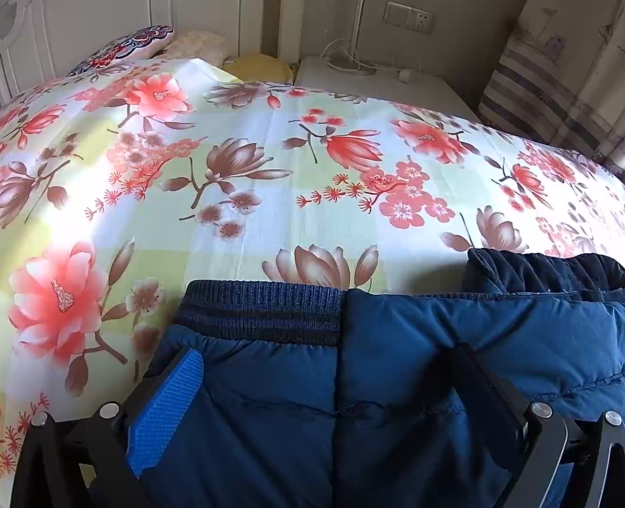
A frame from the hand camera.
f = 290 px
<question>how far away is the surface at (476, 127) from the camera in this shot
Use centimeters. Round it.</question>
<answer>30 centimeters.</answer>
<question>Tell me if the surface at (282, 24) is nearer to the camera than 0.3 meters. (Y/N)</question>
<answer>N.</answer>
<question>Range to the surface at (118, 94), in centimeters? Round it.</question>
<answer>20 centimeters.</answer>
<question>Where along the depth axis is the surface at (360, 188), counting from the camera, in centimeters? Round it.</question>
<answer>20 centimeters.</answer>
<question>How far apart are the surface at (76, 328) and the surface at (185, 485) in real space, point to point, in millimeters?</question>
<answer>111 millimeters.</answer>
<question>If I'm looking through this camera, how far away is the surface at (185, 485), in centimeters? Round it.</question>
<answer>7 centimeters.</answer>
